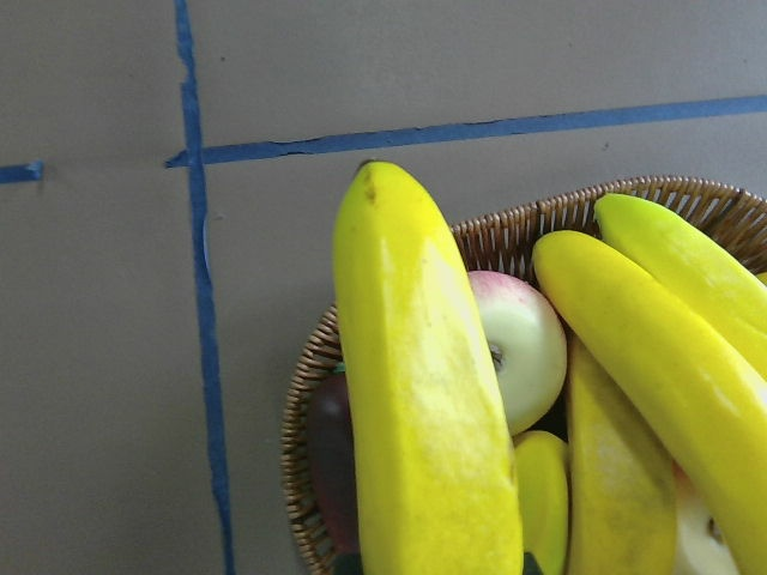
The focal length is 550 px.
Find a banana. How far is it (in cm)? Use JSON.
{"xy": [438, 503], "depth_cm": 12.1}
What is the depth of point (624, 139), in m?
0.331
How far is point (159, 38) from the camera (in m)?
0.330
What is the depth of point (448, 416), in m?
0.128
